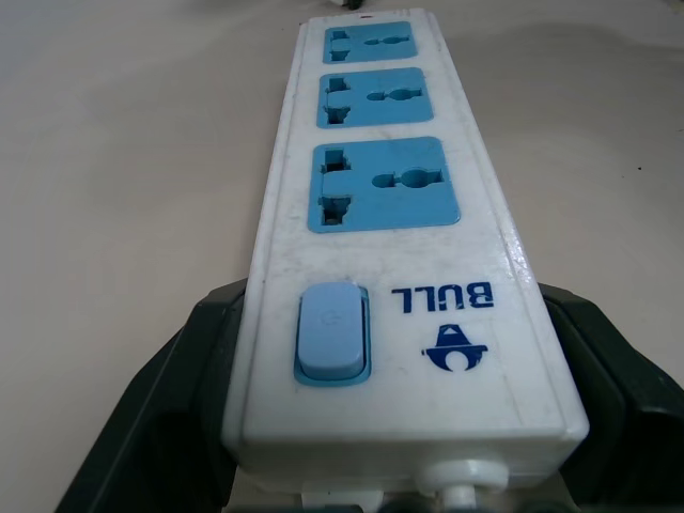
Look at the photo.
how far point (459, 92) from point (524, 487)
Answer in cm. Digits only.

9.8

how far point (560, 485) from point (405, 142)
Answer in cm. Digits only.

7.8

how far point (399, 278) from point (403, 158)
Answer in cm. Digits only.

3.6

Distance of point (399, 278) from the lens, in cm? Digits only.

7.6

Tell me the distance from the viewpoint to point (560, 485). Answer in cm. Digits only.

7.3

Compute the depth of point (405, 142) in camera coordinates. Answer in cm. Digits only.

10.4

